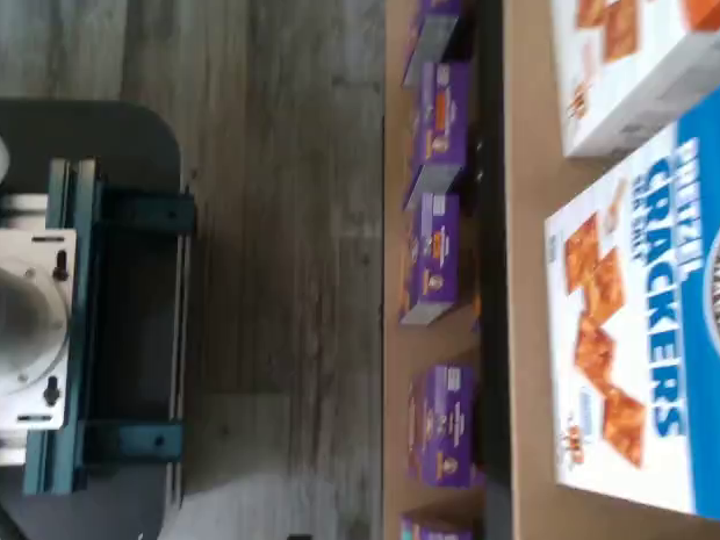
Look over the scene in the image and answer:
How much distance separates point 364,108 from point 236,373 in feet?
1.579

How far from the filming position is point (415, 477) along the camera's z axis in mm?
980

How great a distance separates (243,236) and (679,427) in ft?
3.031

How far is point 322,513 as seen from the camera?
1025 mm

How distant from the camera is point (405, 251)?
973mm

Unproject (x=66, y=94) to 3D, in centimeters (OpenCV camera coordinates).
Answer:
(-46.9, -28.0, 114.1)

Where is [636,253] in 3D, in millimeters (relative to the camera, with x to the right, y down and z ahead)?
(110, -6, 278)

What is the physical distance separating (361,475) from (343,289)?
284 millimetres

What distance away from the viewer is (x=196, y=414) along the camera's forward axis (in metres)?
1.042

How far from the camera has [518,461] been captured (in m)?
0.360

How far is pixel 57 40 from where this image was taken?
1163 mm

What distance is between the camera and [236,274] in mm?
1095

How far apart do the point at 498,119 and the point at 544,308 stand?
0.119 m

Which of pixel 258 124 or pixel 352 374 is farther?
pixel 258 124

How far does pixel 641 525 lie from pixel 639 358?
13.2 cm

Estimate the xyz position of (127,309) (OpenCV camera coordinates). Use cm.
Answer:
(-24.8, 4.2, 75.4)

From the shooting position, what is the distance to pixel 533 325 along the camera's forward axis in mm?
376

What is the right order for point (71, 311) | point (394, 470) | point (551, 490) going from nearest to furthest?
point (551, 490)
point (71, 311)
point (394, 470)

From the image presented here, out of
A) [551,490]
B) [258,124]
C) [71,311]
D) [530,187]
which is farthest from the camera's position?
[258,124]

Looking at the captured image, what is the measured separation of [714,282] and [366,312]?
0.880 metres

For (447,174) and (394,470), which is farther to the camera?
(394,470)

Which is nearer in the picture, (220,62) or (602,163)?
(602,163)

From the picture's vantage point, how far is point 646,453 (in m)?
0.264
